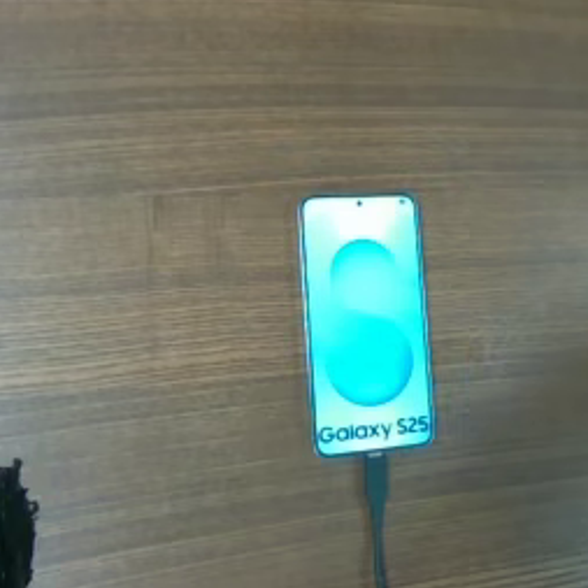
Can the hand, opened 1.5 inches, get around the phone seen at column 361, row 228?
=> nope
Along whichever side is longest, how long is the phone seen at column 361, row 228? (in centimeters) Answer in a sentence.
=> The longest visible dimension of the phone seen at column 361, row 228 is 14.4 centimeters.
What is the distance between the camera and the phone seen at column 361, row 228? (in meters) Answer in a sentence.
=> Measured from the camera, the phone seen at column 361, row 228 is 0.436 meters away.
